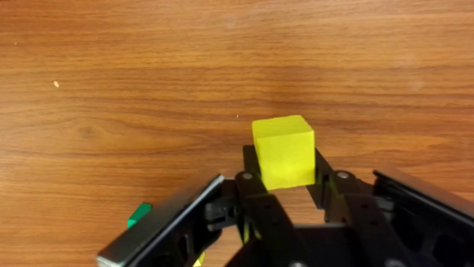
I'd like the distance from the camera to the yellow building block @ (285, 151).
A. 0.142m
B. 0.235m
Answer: A. 0.142m
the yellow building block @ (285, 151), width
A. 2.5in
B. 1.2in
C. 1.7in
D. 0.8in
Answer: B. 1.2in
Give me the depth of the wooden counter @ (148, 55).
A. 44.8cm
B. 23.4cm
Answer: B. 23.4cm
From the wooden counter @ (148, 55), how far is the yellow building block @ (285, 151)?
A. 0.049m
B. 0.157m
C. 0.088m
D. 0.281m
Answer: B. 0.157m
